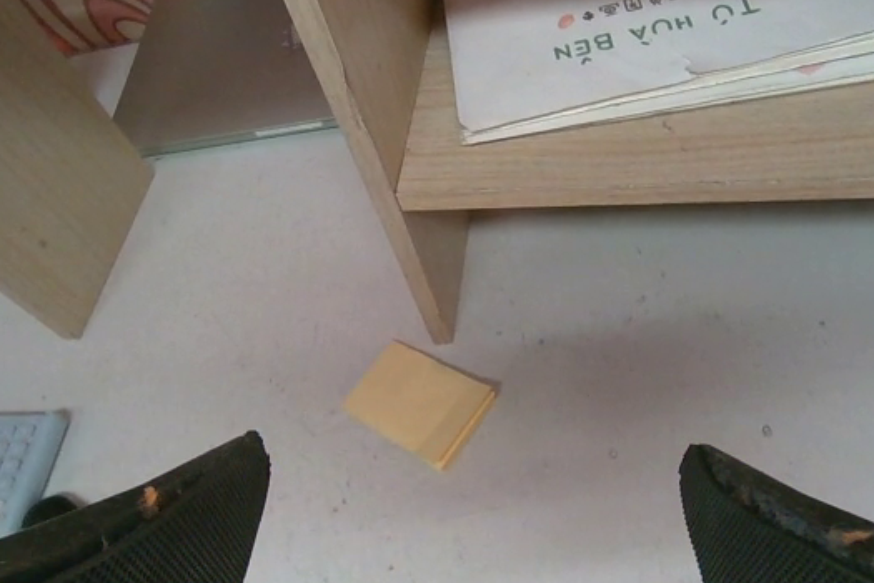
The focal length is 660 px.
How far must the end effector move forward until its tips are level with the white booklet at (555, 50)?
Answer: approx. 0.204m
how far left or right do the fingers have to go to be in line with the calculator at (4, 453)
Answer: 0.276m to the left
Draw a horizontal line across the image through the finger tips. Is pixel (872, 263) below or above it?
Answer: above
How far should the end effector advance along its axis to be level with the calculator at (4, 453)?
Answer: approx. 0.123m
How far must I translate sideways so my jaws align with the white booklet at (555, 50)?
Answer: 0.031m to the right
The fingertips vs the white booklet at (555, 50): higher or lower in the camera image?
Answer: lower
